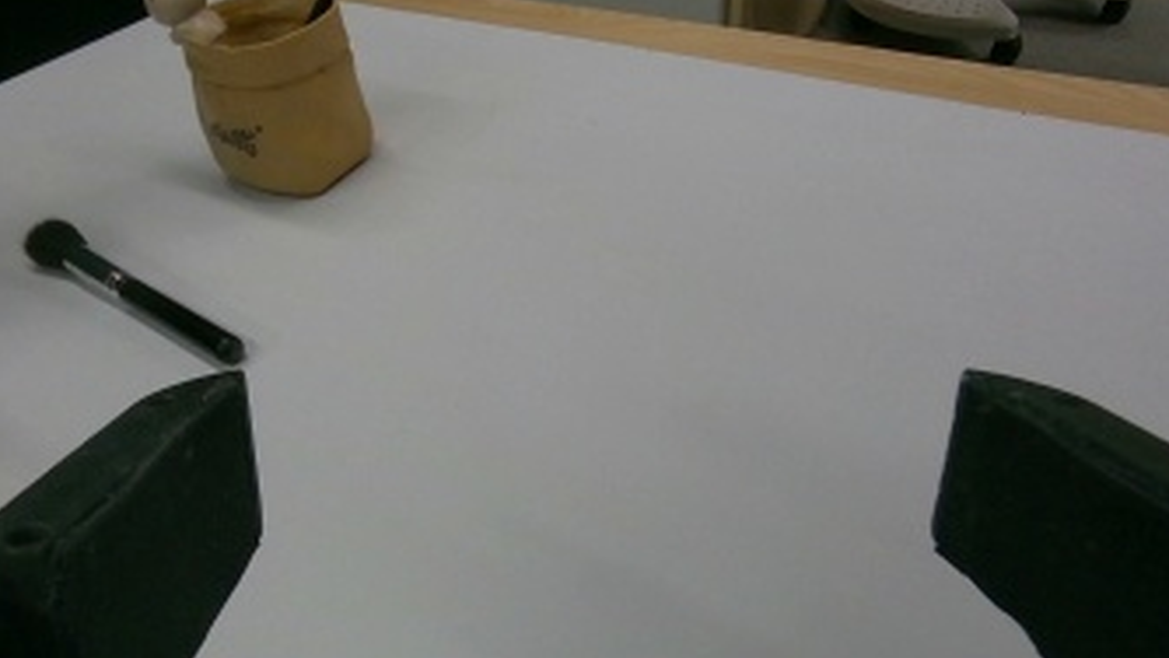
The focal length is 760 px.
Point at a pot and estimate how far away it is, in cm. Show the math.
Position in the image: (274, 92)
Opposite edges: (201, 115), (356, 71)
Span in the image = sqrt((356 - 201)**2 + (115 - 71)**2) = 161 px
Physical span ~ 7.6 cm
Distance from the camera = focal length * physical span / span in the image = 760 * 7.6 / 161 = 35.9 cm
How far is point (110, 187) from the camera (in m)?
0.406
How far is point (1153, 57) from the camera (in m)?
1.587
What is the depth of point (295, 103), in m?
0.345
